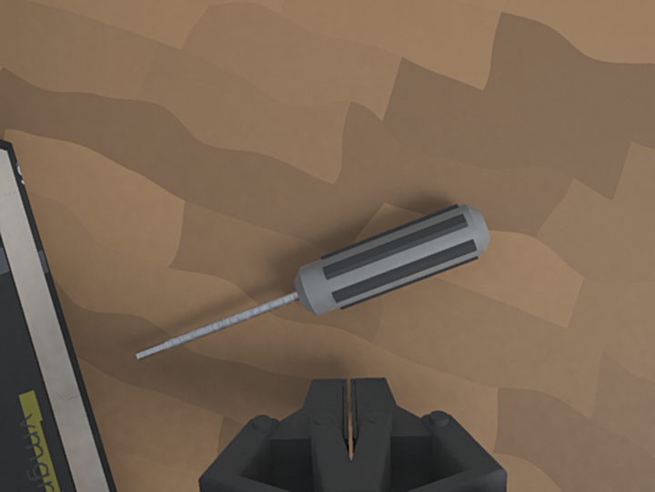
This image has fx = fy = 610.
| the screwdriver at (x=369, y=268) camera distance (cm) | 17.3 |
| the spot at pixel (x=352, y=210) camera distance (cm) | 19.1 |
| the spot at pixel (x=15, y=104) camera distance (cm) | 21.0 |
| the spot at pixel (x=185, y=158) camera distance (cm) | 20.0 |
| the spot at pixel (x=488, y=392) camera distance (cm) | 18.2 |
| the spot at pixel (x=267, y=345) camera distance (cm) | 19.3 |
